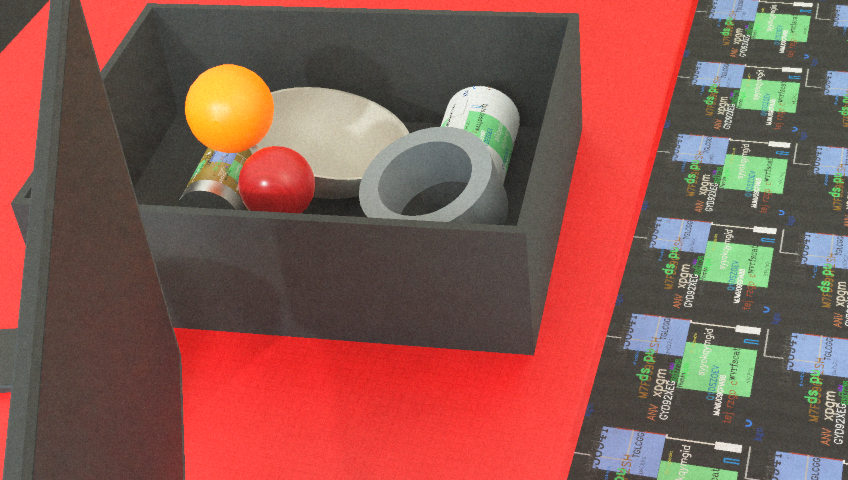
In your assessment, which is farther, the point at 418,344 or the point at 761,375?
the point at 761,375

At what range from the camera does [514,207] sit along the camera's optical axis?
1.218 m

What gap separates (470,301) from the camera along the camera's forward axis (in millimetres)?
1059

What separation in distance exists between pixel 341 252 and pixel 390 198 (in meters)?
0.094

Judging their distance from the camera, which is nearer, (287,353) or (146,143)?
(287,353)

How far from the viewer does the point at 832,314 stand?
209.1 centimetres

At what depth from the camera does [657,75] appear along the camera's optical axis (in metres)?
1.357

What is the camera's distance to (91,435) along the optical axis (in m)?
0.628

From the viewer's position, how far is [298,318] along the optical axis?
43.64 inches

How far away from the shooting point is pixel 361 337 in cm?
110.7

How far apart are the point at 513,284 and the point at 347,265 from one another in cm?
12.5

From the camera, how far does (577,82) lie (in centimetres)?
124.6

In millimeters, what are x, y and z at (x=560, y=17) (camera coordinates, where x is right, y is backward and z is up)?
(118, -1226, 192)

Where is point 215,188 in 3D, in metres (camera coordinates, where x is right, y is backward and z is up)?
(-0.174, -1.189, 0.043)

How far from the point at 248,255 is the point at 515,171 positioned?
289 mm

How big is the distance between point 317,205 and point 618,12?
41.0 cm

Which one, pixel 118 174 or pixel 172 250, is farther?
pixel 172 250

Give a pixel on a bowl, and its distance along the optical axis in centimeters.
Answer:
(331, 135), 129.2 centimeters
